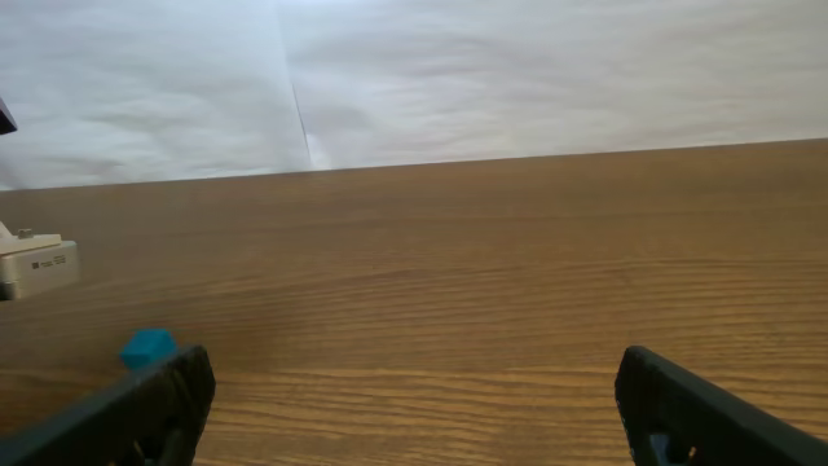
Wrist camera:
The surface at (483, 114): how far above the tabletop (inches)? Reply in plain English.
Its height is 2.7 inches.

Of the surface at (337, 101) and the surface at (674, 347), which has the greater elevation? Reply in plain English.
It's the surface at (337, 101).

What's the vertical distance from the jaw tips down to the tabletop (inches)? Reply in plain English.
I'd estimate 6.8 inches.

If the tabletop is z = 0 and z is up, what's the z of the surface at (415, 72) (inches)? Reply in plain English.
Its height is 5.2 inches.

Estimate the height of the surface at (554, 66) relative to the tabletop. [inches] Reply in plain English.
Its height is 4.9 inches.

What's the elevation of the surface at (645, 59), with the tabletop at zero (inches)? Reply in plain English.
Its height is 4.9 inches.

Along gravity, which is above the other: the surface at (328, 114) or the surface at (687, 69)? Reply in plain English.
It's the surface at (687, 69).

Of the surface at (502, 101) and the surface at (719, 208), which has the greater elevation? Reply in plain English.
The surface at (502, 101) is higher.

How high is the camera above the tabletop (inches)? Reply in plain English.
The camera is at 10.0 inches.

